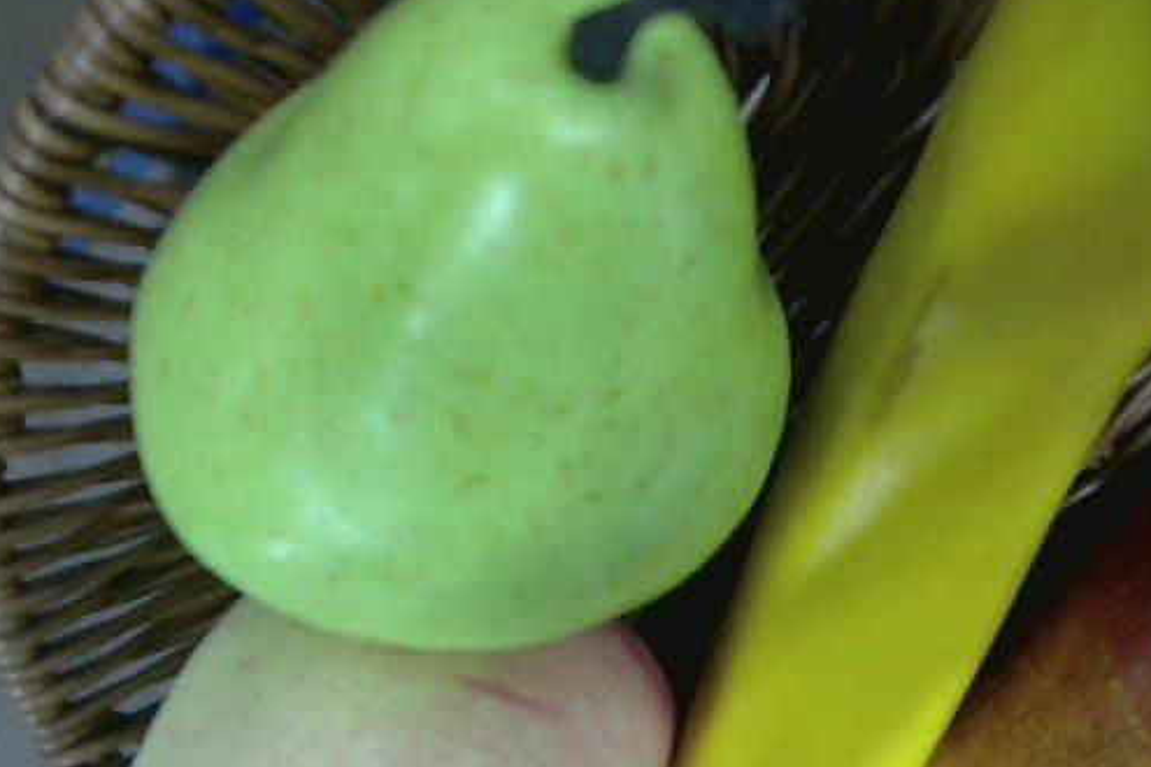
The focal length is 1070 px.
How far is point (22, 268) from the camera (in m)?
0.14
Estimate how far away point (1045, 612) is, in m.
0.16
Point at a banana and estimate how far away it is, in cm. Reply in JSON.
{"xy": [1121, 115], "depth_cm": 10.7}
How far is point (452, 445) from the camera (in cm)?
10.8
